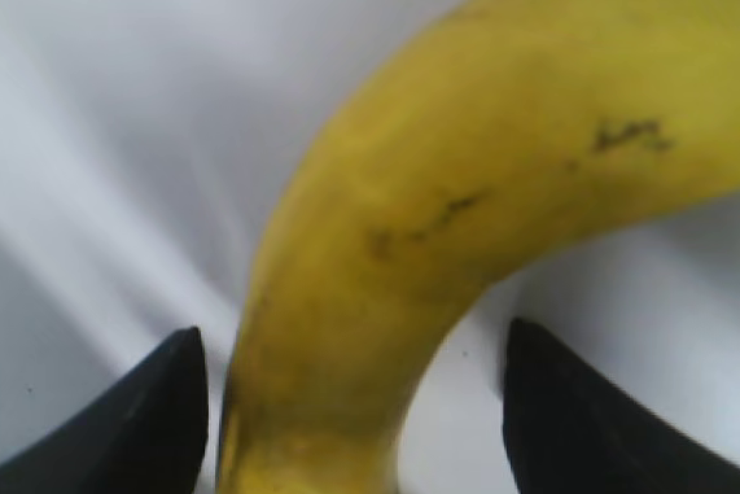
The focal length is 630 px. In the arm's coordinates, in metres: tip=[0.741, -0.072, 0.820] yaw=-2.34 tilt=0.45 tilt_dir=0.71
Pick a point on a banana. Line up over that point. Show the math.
Banana: at (587, 100)
Where the gripper would land: (353, 367)
Gap right in the picture ≈ 0.036 m
Gap up in the picture ≈ 0.056 m
Picture right, in the arm's axes = (cos(yaw), sin(yaw)) = (cos(-2.34), sin(-2.34)) = (-0.696, -0.718)
Picture up, in the arm's axes = (-sin(yaw), cos(yaw)) = (0.718, -0.696)
Move = gap right × picture right + gap up × picture up = 0.036 × (-0.696, -0.718) + 0.056 × (0.718, -0.696) = (0.015, -0.065) m
New position = tip + move = (0.741, -0.072) + (0.015, -0.065) = (0.756, -0.137) m
Length of the move = √(0.015² + (-0.065)²) = 0.067 m
Lined up before moving (within 0.02 m)? 0.067 ≥ 0.02, so no
